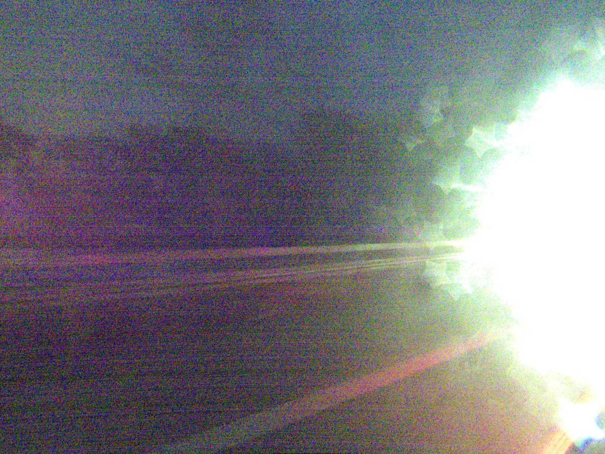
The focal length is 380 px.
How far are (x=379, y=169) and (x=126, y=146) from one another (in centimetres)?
5137

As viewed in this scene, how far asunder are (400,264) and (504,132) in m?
21.7

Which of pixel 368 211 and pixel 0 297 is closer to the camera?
pixel 0 297

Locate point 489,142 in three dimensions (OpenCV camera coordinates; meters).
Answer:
(14.36, -6.27, 28.38)

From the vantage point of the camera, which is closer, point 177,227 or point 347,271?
point 347,271

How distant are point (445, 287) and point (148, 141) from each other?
1216 cm

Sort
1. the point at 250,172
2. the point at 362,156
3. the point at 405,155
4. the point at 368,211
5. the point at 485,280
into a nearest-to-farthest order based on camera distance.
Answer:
the point at 485,280 → the point at 250,172 → the point at 368,211 → the point at 405,155 → the point at 362,156

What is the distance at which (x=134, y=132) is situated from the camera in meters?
14.8

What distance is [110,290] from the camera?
6006 millimetres

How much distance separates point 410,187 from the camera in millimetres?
60184

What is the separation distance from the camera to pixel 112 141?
47.0 feet

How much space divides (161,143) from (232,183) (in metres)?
3.55

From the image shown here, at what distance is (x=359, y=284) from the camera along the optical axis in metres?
9.57

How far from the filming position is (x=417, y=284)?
1010 cm

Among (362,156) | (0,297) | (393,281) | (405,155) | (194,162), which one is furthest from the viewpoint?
(362,156)

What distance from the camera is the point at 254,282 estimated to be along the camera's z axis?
7.55 metres

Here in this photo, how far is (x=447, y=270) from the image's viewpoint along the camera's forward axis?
11885mm

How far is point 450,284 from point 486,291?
1.36 m

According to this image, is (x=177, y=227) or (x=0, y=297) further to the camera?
(x=177, y=227)

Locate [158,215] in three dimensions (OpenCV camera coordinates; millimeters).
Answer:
(-5288, -396, 13906)

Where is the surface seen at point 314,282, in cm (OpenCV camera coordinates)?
(28, 126, 891)

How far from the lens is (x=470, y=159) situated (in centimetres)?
3080

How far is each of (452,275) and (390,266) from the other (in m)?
2.50
